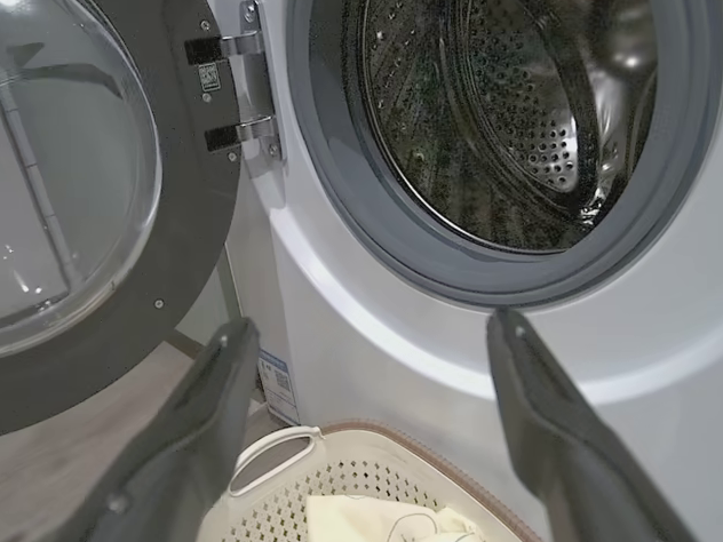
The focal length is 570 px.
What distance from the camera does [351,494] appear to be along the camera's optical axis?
57.7cm

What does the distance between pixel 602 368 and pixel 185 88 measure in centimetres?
38.9

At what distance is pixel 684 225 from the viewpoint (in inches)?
12.23

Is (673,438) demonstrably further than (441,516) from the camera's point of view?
No

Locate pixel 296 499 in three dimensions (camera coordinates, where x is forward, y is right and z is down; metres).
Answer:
(0.560, -0.065, 0.226)

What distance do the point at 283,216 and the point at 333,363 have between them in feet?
0.534

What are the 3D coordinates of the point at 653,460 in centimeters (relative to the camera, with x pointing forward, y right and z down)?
(36.9, 19.4, 12.7)

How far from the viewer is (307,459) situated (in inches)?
21.96

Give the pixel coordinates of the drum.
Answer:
[514,54]

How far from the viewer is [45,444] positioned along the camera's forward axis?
822mm

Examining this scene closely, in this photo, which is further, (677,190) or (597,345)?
(597,345)

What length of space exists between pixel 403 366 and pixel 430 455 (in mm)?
87

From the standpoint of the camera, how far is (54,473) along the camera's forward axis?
760 mm

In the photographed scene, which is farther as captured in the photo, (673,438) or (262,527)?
(262,527)

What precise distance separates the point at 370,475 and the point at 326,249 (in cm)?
23.2

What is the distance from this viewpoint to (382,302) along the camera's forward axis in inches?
20.48

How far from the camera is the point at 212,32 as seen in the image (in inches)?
18.25

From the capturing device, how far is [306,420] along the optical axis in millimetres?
702
